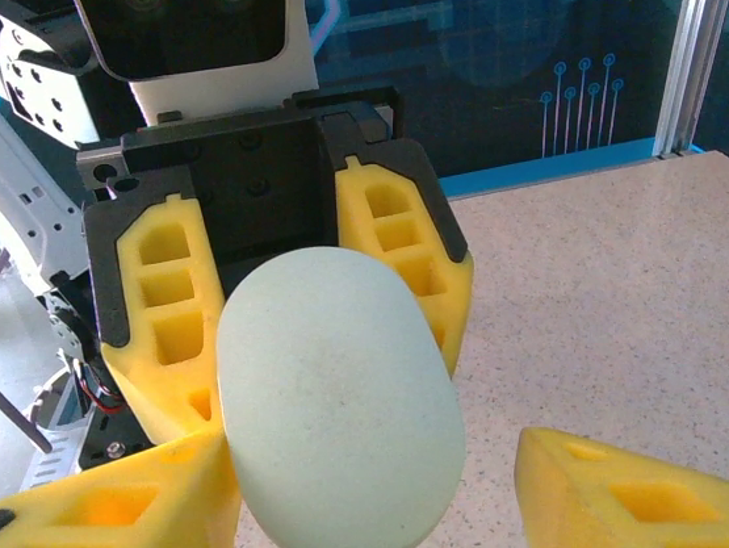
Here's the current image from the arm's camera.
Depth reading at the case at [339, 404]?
8.5 centimeters or so.
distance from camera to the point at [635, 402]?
42.6 centimeters, roughly.
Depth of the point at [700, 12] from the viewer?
67.7 centimeters from the camera.
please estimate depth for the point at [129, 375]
10.3 centimeters from the camera.
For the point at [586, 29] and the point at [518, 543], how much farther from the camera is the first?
Approximately 34.7 centimeters.
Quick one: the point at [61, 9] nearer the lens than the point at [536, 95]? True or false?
true
